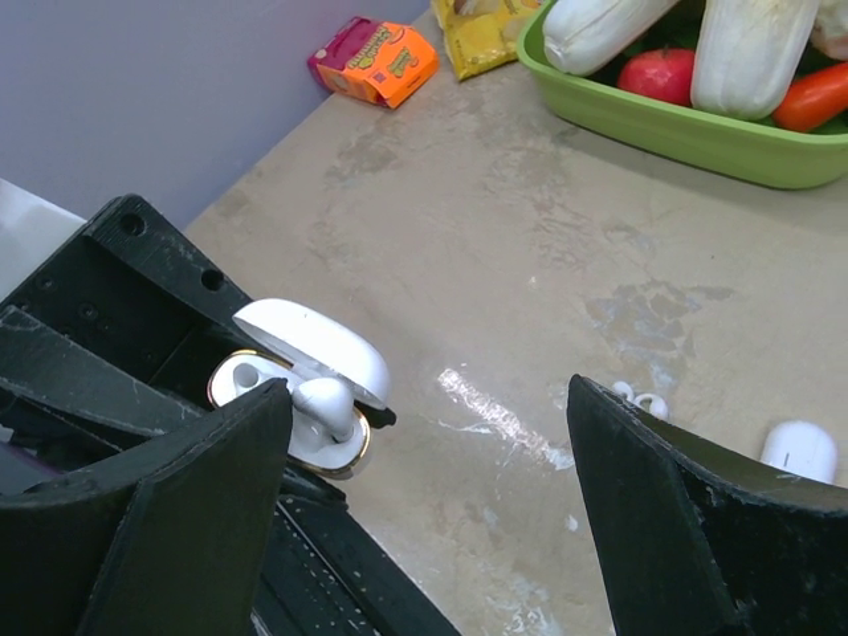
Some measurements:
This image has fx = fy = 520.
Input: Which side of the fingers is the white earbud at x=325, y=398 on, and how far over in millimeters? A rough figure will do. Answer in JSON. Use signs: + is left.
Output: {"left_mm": 29}
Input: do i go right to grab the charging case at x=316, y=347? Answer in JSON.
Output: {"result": false}
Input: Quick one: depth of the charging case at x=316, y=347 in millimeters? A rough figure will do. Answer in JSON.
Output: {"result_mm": 148}
